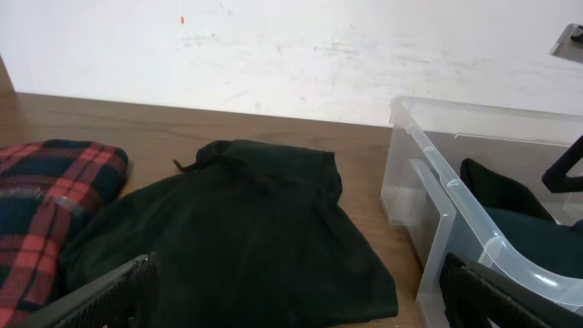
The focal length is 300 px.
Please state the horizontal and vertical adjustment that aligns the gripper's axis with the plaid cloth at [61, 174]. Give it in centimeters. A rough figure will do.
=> Move 25 centimeters to the left and 8 centimeters down.
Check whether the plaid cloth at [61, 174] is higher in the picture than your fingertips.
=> Yes.
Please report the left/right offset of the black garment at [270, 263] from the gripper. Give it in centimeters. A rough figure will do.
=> Just about 2 centimeters to the left.
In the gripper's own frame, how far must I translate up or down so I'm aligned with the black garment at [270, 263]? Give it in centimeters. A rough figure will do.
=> It's 12 centimeters down in the gripper's frame.
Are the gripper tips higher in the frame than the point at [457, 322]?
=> Yes.
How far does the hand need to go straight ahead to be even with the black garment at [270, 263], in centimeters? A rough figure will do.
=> That'd be 12 centimeters.
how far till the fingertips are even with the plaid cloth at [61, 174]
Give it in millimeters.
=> Approximately 210 millimeters.
